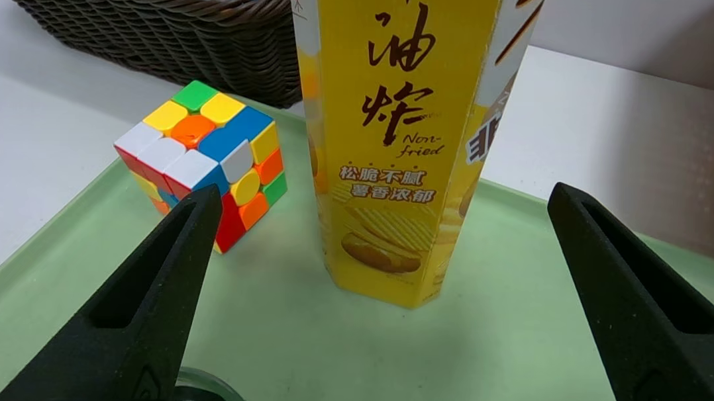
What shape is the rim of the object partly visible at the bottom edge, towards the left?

Round

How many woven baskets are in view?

Just one

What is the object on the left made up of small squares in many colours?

It is a puzzle cube.

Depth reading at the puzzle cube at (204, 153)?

196 mm

